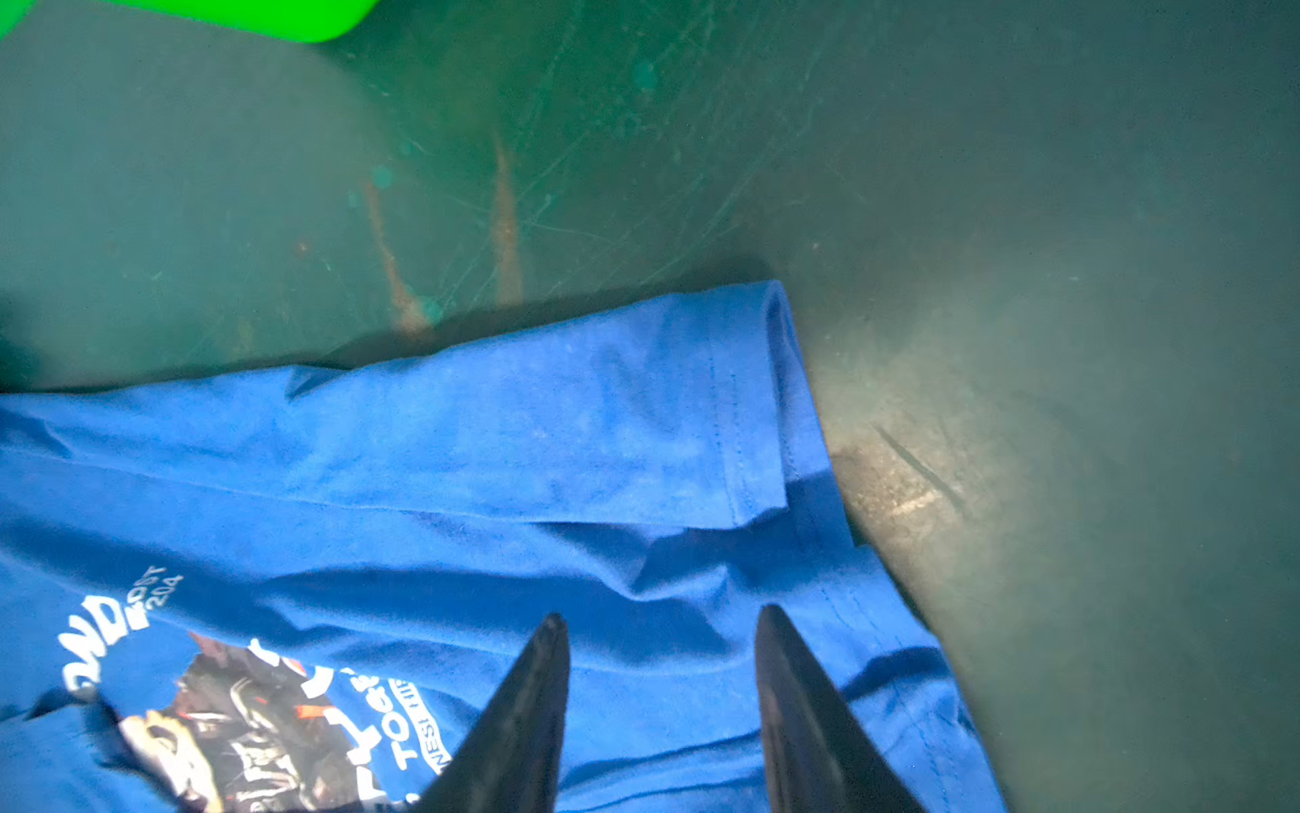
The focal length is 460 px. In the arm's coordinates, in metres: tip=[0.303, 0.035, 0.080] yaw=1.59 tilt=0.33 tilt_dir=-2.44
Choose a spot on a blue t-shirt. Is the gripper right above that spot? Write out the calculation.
Blue t-shirt: at (295, 549)
Spot straight below the gripper: (686, 503)
Gap right in the picture ~ -0.175 m
Gap up in the picture ~ -0.040 m
Picture right, in the arm's axes = (cos(yaw), sin(yaw)) = (cos(1.59), sin(1.59)) = (-0.019, 1.000)
Picture up, in the arm's axes = (-sin(yaw), cos(yaw)) = (-1.000, -0.019)
Move = gap right * picture right + gap up * picture up = -0.175 * (-0.019, 1.000) + (-0.040) * (-1.000, -0.019) = (0.043, -0.174) m
New position = tip + move = (0.303, 0.035) + (0.043, -0.174) = (0.346, -0.139) m
Length of the move = sqrt(0.043**2 + (-0.174)**2) = 0.179 m
Lined up (within 0.02 m)? 0.179 >= 0.02, so no
